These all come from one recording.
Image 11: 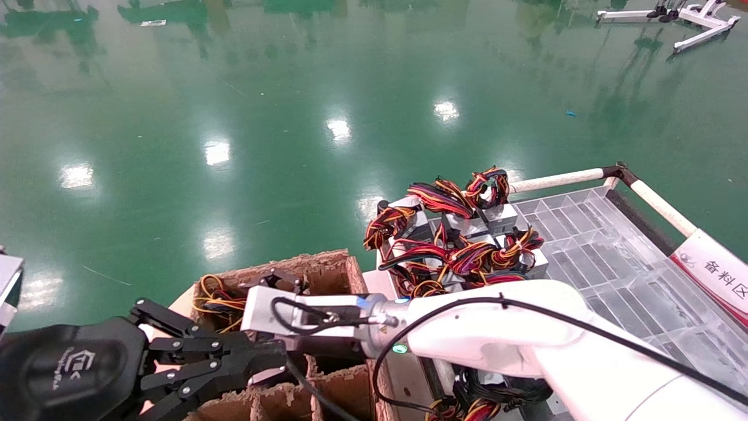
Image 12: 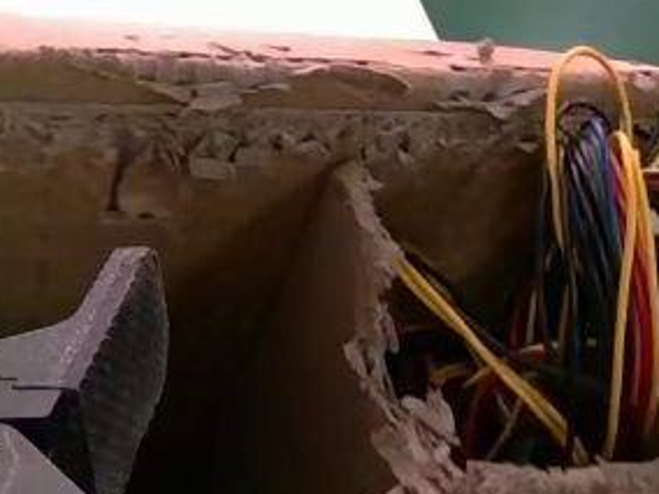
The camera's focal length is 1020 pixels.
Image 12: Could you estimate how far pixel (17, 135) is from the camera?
190 millimetres.
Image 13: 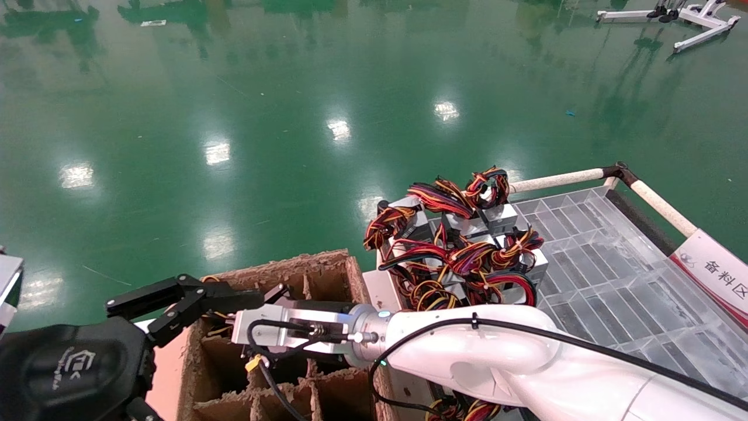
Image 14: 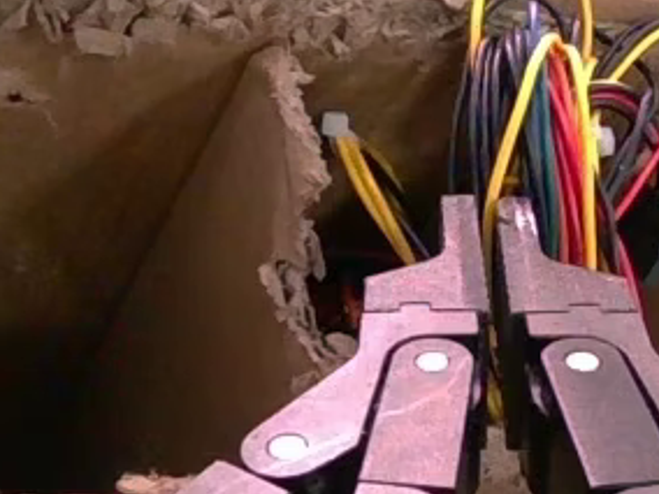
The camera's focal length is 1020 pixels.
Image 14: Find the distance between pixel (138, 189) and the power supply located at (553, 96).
88 millimetres.
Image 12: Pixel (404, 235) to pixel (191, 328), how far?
60 millimetres.
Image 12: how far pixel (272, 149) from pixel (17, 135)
49 millimetres.
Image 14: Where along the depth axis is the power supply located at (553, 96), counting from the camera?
165 millimetres.
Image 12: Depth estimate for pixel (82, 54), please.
187 millimetres.
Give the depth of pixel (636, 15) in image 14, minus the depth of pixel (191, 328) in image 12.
-51 millimetres.
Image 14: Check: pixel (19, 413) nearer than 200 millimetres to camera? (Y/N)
N.
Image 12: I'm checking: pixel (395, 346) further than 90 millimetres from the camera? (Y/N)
Y.
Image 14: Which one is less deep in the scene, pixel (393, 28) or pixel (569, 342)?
Pixel (569, 342).
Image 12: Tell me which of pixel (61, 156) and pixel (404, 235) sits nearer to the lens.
Pixel (61, 156).
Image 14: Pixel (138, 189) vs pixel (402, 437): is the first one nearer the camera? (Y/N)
N.
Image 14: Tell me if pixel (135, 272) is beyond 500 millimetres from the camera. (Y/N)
N.
